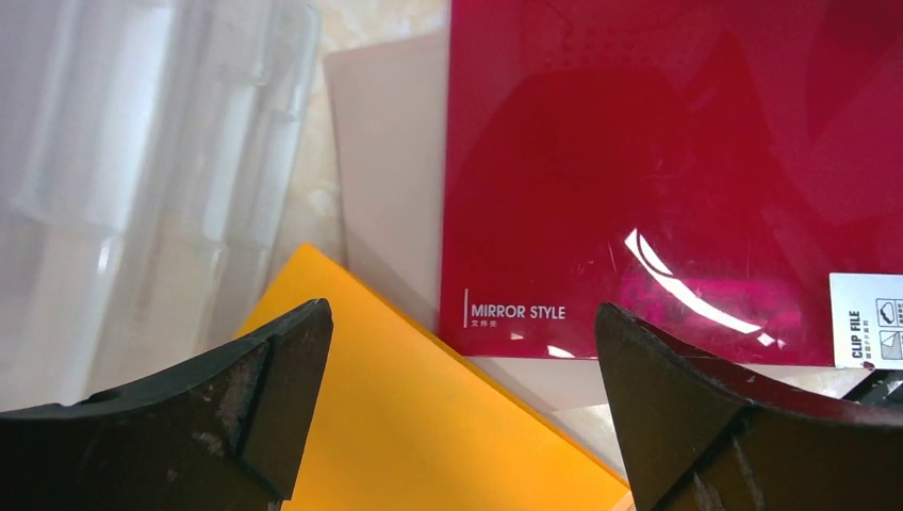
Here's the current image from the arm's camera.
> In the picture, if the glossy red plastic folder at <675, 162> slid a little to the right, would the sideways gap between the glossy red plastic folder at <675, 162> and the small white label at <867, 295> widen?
No
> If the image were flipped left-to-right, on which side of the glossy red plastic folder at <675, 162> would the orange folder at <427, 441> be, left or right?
Right
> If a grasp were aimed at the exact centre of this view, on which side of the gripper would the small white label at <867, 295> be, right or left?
Right
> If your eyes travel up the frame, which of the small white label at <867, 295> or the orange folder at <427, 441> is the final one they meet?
The small white label
